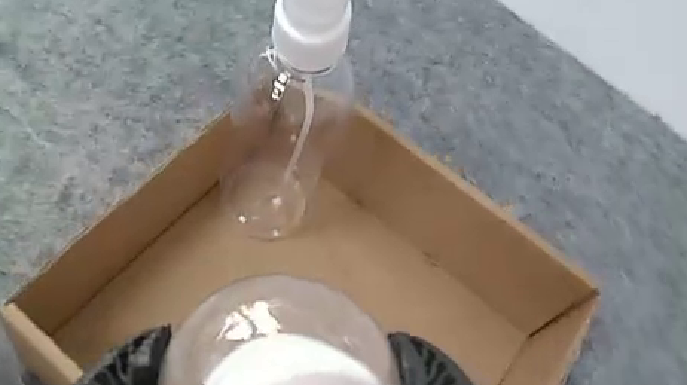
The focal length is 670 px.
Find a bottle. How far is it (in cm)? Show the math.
Pixel: (293, 109)
Endpoints: (246, 66), (352, 105)
Span in the image = √((352 - 246)² + (105 - 66)²) = 113 px
Actual span ≈ 3.9 cm
Distance = focal length · actual span / span in the image = 670 · 3.9 / 113 = 23.1 cm
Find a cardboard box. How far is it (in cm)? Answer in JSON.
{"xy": [399, 232], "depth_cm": 31.6}
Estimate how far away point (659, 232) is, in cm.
34.8
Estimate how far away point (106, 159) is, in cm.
30.9
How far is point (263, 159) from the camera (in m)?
0.25
